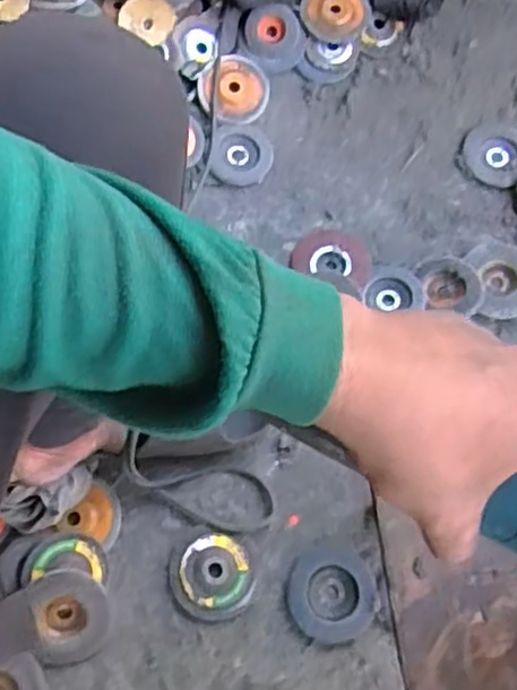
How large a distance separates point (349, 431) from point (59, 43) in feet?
0.728

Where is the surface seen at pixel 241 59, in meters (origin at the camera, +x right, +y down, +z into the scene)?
(-0.024, -0.398, 0.998)

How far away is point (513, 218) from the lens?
95.8cm

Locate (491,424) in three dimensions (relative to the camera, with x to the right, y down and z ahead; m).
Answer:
(0.092, 0.030, 0.302)

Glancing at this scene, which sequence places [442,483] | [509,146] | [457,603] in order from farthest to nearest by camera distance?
1. [509,146]
2. [457,603]
3. [442,483]

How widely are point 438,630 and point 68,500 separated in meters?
0.493

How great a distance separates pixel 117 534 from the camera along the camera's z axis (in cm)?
85.4

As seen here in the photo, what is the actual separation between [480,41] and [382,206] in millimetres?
274

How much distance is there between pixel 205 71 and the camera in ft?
3.257

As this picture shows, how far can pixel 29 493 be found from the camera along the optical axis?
79.5cm

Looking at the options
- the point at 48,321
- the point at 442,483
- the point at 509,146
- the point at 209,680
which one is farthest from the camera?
the point at 509,146

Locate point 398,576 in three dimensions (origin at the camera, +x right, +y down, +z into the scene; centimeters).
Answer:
(7.9, 12.9, 43.8)

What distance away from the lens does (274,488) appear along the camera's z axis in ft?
2.863

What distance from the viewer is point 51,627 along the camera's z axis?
812 mm

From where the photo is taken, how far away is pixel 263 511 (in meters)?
0.866

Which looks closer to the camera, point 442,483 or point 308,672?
point 442,483

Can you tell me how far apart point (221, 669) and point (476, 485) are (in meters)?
0.603

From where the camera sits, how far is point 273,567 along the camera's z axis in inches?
33.46

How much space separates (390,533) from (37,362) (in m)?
0.249

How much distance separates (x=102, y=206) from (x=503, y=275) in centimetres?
76.0

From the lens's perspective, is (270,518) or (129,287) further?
(270,518)

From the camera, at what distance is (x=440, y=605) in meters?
0.432

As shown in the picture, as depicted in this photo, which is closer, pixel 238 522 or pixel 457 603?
pixel 457 603
